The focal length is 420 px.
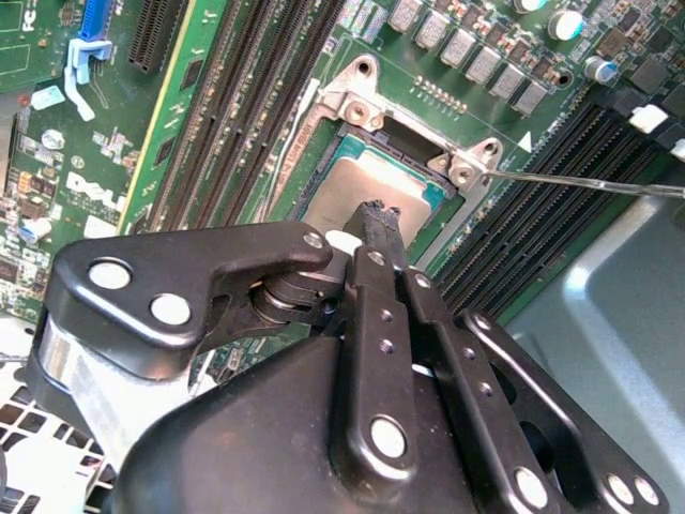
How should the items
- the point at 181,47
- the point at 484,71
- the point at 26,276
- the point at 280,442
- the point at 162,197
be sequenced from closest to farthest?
the point at 280,442, the point at 181,47, the point at 484,71, the point at 162,197, the point at 26,276

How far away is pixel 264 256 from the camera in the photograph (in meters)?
0.095

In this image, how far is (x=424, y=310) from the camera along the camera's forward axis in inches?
4.30

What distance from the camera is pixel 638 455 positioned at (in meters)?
0.127

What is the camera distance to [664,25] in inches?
5.39

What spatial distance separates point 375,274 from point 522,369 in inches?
1.75

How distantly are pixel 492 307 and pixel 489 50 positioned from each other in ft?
0.364

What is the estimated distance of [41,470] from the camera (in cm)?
22.5

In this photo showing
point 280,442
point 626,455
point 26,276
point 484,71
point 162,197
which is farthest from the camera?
point 26,276

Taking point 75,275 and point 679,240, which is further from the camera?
point 679,240

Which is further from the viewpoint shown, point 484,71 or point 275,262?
point 484,71

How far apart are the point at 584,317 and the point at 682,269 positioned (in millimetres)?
37

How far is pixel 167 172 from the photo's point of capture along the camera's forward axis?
0.164 meters

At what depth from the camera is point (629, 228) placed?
6.72 inches

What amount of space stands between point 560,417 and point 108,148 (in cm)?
17.8

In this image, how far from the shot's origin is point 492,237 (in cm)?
17.7

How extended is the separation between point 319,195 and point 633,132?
0.115 meters

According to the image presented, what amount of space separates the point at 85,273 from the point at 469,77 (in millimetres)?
130

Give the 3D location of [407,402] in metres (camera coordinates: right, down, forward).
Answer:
(0.011, 0.024, 0.070)

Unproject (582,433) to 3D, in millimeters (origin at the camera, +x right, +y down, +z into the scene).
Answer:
(53, 39, 91)

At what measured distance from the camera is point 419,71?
0.147 metres

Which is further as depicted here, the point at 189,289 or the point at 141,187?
the point at 141,187

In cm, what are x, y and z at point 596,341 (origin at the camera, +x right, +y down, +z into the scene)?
(9.7, 3.3, 15.9)
